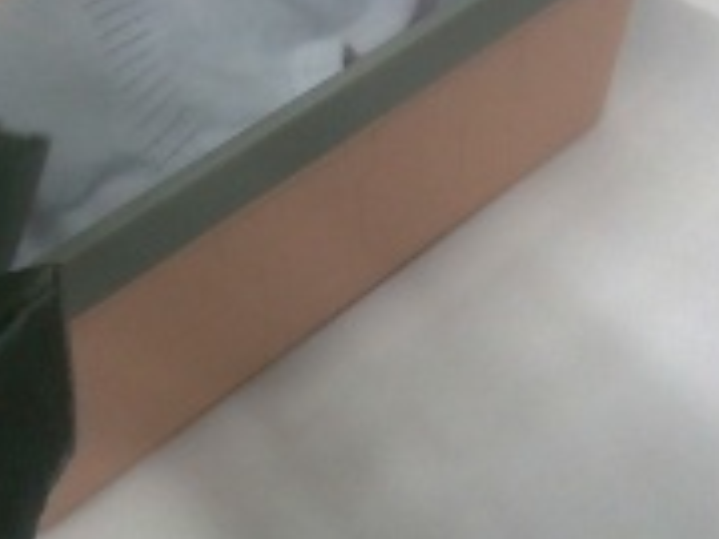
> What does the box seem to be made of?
It looks like cardboard, though the blur makes it hard to be certain.
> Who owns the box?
Can't tell from the photo.
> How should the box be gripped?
Gently by the rim, without crushing it.
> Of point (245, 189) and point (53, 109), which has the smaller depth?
point (245, 189)
